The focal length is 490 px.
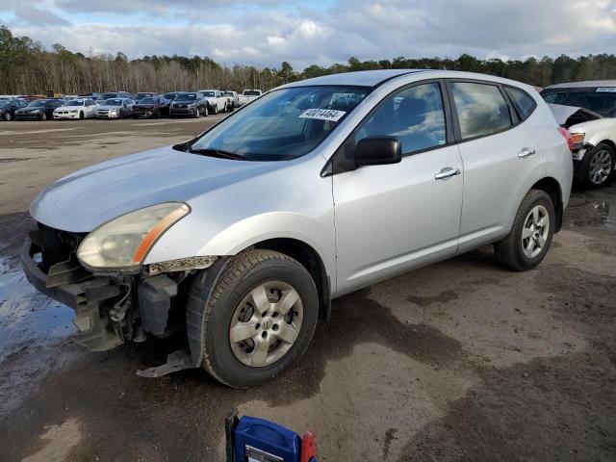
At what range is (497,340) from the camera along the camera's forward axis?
3.36 m

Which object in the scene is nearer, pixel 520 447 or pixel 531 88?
pixel 520 447

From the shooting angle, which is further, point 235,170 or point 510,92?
point 510,92

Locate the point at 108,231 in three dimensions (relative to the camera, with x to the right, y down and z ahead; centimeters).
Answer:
(-100, 0, 243)

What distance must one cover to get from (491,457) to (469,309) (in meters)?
1.67

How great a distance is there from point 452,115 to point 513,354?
1.77 metres

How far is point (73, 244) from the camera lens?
2.83m

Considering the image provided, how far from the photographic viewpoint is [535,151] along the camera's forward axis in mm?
4191

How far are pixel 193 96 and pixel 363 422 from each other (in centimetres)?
3403

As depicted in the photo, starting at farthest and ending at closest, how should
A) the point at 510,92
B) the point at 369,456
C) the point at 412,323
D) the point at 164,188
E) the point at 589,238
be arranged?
1. the point at 589,238
2. the point at 510,92
3. the point at 412,323
4. the point at 164,188
5. the point at 369,456

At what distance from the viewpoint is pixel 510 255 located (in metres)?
4.38

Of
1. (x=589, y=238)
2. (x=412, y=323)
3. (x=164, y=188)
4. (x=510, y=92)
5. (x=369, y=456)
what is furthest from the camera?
(x=589, y=238)

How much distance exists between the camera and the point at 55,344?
11.1 feet

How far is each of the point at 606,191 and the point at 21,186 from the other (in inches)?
401

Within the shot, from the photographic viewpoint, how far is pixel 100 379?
116 inches

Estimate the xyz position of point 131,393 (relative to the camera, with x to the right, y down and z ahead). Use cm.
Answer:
(-102, 93, 281)

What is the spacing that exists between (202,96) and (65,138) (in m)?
17.0

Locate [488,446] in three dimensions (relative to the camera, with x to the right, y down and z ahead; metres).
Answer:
(0.87, 1.03, 2.35)

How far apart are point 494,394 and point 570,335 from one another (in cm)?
104

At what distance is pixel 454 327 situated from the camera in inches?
139

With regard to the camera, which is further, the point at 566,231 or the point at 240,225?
the point at 566,231

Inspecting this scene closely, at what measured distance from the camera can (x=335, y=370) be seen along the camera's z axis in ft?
9.90

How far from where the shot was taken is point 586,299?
3988 millimetres
